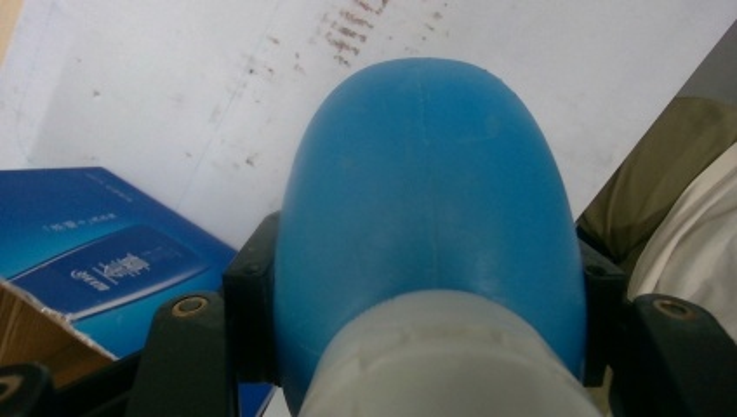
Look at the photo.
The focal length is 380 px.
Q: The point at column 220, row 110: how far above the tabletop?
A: 0 mm
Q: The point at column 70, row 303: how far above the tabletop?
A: 152 mm
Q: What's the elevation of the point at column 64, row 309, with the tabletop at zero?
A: 157 mm
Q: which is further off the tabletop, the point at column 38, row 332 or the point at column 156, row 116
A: The point at column 38, row 332
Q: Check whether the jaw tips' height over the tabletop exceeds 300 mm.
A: No
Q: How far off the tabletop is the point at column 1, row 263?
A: 154 mm
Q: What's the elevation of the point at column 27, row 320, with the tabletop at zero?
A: 132 mm
